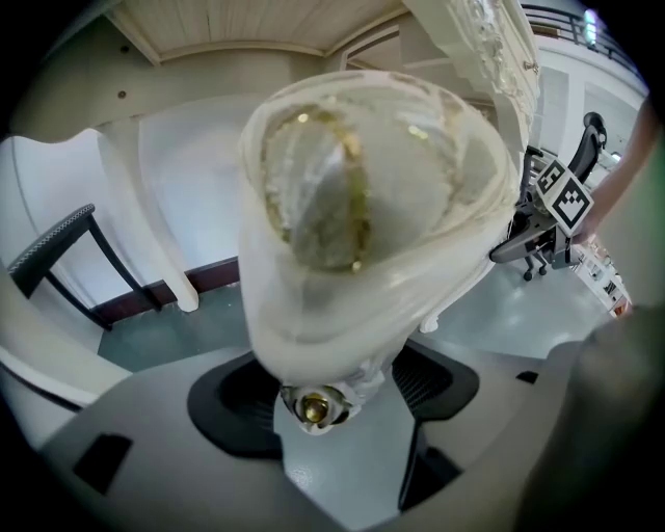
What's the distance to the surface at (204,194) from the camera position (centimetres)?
32.1

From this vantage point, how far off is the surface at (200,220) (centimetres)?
35.1

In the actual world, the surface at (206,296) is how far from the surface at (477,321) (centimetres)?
98.4

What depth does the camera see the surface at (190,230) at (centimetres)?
34.6

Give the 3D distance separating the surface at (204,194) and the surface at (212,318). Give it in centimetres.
36.3

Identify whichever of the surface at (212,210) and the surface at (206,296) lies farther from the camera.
surface at (206,296)

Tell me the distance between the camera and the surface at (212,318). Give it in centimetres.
40.1

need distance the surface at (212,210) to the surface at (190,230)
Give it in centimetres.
8.8

